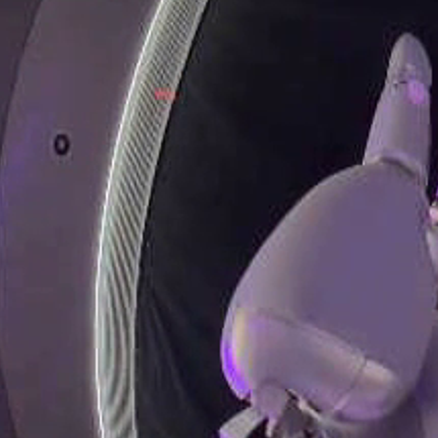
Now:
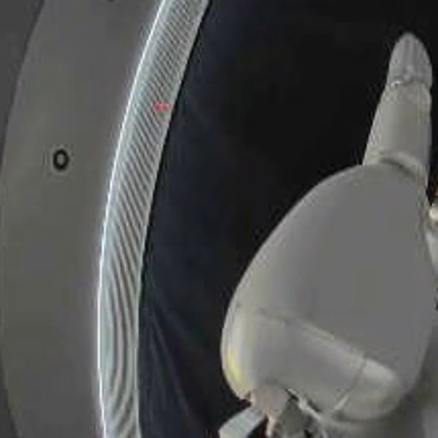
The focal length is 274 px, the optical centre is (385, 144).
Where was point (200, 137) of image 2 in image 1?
[200, 127]
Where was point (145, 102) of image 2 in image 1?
[146, 91]
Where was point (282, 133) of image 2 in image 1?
[282, 125]
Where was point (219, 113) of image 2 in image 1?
[219, 103]
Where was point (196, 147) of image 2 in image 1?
[196, 137]
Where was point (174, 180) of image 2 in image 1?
[173, 169]
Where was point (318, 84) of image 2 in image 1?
[319, 78]
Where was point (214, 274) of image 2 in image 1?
[213, 263]
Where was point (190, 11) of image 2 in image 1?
[192, 1]
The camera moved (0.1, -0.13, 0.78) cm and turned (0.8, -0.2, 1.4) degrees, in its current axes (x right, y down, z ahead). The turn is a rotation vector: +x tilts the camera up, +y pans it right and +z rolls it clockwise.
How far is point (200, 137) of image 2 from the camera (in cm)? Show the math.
Match in image 1: (200, 127)
Lens distortion: too large to triangulate
Depth by eye ≈ 107.9 cm
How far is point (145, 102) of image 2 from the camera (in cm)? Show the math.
Match in image 1: (146, 91)
Lens distortion: too large to triangulate
Depth by eye ≈ 122.9 cm
